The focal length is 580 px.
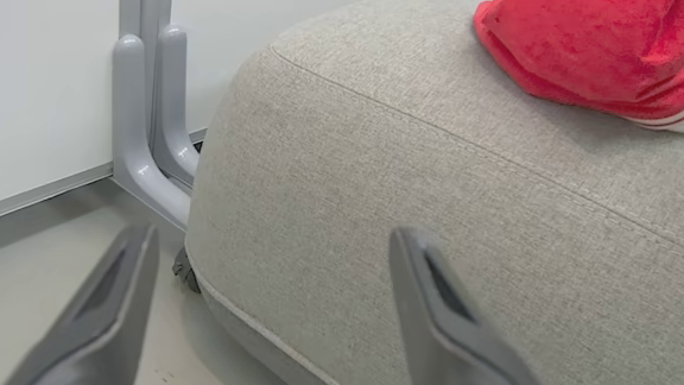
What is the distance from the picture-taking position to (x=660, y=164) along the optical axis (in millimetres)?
350

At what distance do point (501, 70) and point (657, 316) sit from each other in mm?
179

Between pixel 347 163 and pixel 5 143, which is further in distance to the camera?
pixel 5 143

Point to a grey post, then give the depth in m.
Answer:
[144,65], 0.661 m

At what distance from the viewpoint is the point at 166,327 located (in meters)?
0.59

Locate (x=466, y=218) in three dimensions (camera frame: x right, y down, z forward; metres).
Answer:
(0.072, 0.015, 0.353)

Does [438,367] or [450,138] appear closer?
[438,367]

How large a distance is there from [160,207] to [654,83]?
1.649ft

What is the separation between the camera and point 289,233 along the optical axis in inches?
16.45

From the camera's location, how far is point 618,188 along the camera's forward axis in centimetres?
34.0

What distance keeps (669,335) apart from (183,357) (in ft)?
1.37

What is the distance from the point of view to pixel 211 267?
483mm

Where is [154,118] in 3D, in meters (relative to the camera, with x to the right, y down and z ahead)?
(-0.234, -0.096, 0.714)

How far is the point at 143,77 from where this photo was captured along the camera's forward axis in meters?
0.65

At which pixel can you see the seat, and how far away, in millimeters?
[624,303], 320 millimeters

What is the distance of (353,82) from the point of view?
401 mm

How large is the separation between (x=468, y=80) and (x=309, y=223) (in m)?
0.14

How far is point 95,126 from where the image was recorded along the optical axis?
64.0 centimetres

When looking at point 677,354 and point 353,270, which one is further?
point 353,270
